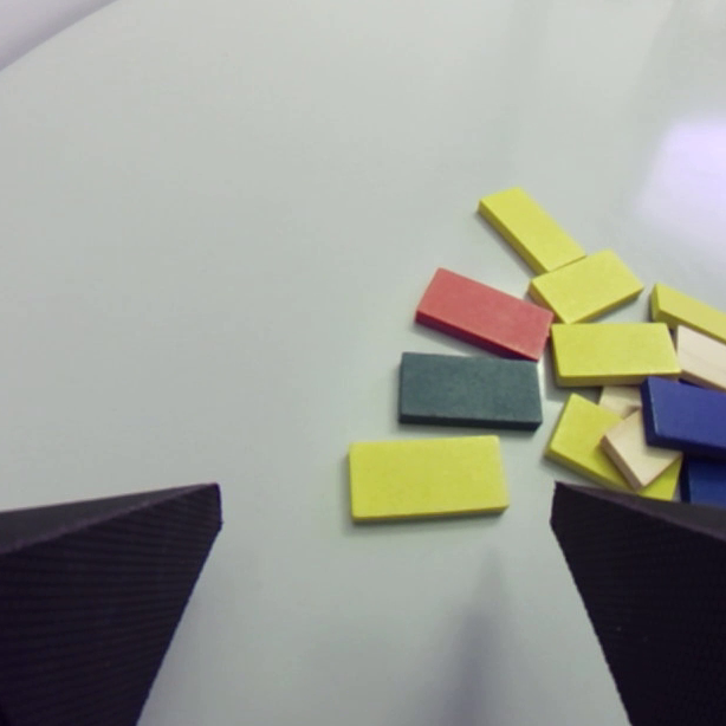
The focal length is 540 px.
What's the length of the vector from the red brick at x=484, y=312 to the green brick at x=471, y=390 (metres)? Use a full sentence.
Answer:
The segment joining the red brick at x=484, y=312 and the green brick at x=471, y=390 has a length of 0.029 metres.
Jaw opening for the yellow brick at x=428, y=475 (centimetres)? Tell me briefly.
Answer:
Edge to edge, the yellow brick at x=428, y=475 spans 2.2 centimetres.
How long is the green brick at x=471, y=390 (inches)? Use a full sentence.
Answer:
Measured along its longest side, the green brick at x=471, y=390 is about 1.7 inches.
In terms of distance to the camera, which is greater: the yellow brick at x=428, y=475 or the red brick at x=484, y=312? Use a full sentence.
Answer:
Measured from the camera, the farther of the yellow brick at x=428, y=475 and the red brick at x=484, y=312 is the red brick.
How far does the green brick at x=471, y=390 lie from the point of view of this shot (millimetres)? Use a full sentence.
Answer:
The camera sees the green brick at x=471, y=390 at a depth of 154 millimetres.
